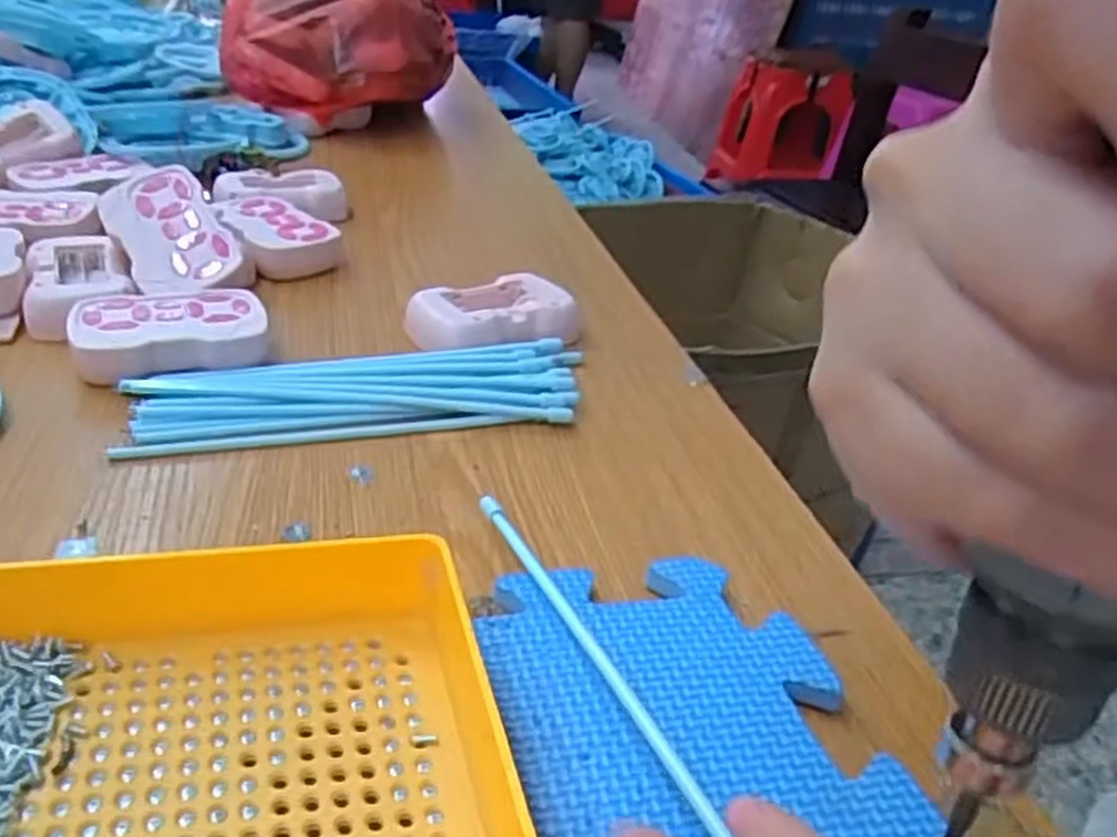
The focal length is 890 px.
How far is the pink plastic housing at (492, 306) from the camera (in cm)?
46.1
